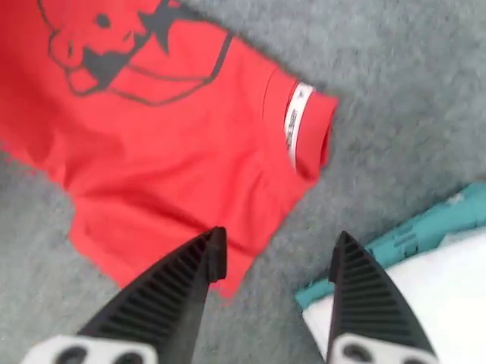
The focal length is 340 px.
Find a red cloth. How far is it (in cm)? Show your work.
Position in the image: (146, 109)
Edge pixels: (70, 233), (205, 20)
Size in pixels = sqrt((205 - 70)^2 + (233 - 20)^2) = 252 px
Real size: about 18.3 cm
Distance from the camera = focal length * real size / size in pixels = 340 * 18.3 / 252 = 24.7 cm
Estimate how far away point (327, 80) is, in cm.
25.3
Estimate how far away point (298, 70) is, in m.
0.25
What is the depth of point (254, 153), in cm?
25.9
